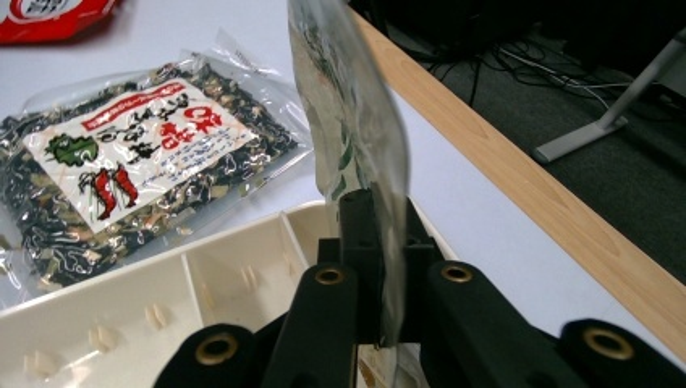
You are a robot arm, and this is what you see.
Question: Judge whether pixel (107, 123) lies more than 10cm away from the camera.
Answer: yes

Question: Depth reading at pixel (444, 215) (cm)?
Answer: 25.5

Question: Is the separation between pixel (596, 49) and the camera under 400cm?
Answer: yes

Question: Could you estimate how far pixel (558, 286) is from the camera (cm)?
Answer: 22.9

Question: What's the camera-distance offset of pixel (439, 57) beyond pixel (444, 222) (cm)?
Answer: 133.2

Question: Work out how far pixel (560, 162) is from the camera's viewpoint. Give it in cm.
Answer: 128.4

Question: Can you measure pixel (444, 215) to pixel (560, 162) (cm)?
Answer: 126.7

